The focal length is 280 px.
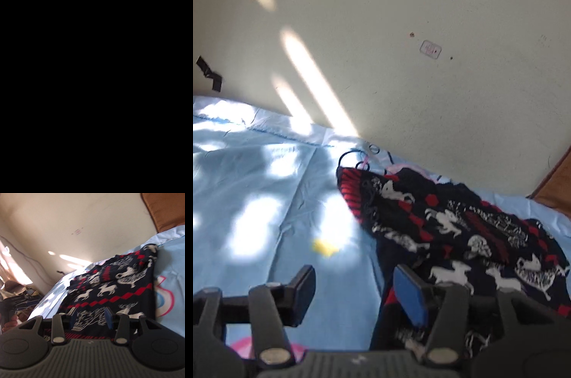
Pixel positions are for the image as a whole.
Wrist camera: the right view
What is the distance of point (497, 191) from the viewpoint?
59.5 centimetres

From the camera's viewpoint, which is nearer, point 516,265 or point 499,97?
point 516,265

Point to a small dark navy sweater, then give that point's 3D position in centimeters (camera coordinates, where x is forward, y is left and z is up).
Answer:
[458, 237], at (34.1, -9.6, -5.9)

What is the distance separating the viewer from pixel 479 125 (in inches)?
20.09

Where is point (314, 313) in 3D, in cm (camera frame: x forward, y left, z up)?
(21.4, 5.5, -10.2)

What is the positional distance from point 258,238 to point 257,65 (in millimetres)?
331

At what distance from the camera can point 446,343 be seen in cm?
6.3

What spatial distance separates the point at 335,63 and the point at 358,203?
0.25 meters

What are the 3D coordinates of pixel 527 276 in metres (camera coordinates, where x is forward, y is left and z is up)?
(0.368, -0.218, -0.126)

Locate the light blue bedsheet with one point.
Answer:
(199, 187)

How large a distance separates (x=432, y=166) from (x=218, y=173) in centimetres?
39.4

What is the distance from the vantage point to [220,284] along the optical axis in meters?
0.20

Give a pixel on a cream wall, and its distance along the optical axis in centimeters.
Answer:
(389, 39), 41.9 centimeters

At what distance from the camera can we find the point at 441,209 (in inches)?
15.69

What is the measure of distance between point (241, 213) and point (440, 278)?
0.731 feet

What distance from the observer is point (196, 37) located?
0.38m

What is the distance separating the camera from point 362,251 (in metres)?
0.29

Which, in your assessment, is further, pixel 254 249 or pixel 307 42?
pixel 307 42

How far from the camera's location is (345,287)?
0.25m

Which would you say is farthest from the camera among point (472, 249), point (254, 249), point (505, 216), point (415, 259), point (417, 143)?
point (417, 143)
